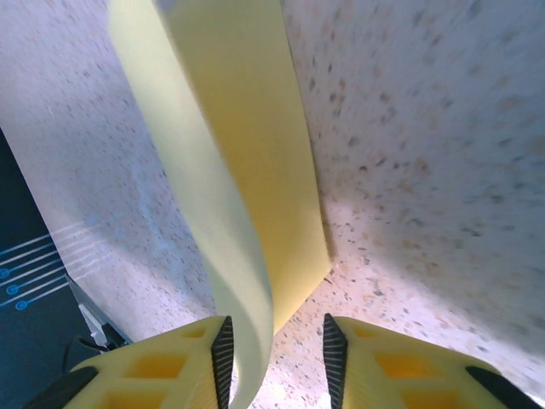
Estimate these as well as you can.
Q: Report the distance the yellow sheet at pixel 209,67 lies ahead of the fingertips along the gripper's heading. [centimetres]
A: 3.9
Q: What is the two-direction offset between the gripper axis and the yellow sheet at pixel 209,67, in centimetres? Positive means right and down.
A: (-2.1, -6.6)
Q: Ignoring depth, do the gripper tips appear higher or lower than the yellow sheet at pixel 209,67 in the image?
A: lower
